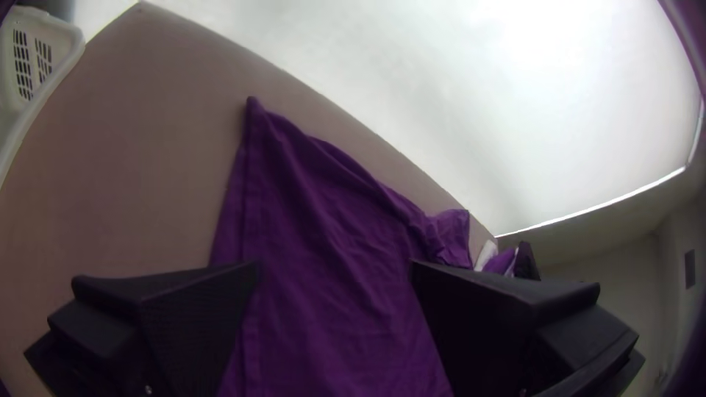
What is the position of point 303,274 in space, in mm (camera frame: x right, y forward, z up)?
(-36, 282, -82)

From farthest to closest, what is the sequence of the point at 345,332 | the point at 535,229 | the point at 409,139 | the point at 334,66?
1. the point at 535,229
2. the point at 409,139
3. the point at 334,66
4. the point at 345,332

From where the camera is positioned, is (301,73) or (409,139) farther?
(409,139)

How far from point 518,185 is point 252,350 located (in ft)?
2.978

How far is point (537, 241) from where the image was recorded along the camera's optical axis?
1.109 meters

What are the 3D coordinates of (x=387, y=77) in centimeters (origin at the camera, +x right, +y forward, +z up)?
(11.0, 47.7, 26.3)

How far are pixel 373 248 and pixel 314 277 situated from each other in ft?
0.372

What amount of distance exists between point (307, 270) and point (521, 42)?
22.16 inches

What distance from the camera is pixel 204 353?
60mm

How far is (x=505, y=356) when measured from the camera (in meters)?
0.047

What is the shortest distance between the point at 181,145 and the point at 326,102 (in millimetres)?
249

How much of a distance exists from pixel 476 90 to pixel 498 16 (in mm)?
189

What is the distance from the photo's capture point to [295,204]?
300 mm

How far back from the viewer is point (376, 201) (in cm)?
39.7

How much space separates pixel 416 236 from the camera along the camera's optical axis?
0.441 metres

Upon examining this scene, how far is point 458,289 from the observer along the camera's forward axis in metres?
0.071

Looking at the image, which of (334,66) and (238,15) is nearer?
(238,15)

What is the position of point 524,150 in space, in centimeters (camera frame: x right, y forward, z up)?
(55.2, 57.8, 15.5)

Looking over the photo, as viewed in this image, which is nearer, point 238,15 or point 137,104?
point 137,104

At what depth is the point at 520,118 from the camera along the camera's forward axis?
49.0 cm

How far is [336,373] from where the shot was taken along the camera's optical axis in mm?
268

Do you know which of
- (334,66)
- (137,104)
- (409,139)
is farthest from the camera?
(409,139)

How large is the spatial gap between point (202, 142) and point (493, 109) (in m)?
0.597
